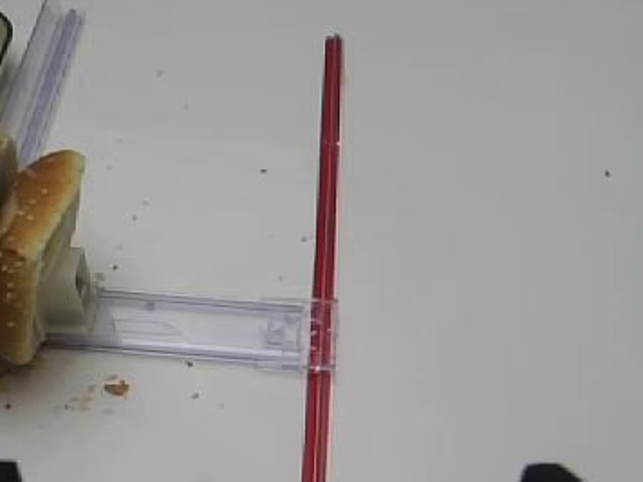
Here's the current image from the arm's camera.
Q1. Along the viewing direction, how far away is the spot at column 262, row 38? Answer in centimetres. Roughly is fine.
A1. 55

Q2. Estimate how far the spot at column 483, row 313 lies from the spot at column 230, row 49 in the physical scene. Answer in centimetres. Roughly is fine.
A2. 23

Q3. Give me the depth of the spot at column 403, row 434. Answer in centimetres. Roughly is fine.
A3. 38

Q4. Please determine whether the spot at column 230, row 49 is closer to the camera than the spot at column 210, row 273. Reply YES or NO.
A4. NO

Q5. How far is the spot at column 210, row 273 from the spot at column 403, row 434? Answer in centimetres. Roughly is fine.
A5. 12

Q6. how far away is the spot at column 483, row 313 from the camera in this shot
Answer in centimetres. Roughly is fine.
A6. 43

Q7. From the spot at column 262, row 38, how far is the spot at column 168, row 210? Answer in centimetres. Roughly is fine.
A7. 15

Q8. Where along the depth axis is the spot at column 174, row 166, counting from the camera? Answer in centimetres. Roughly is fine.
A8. 48

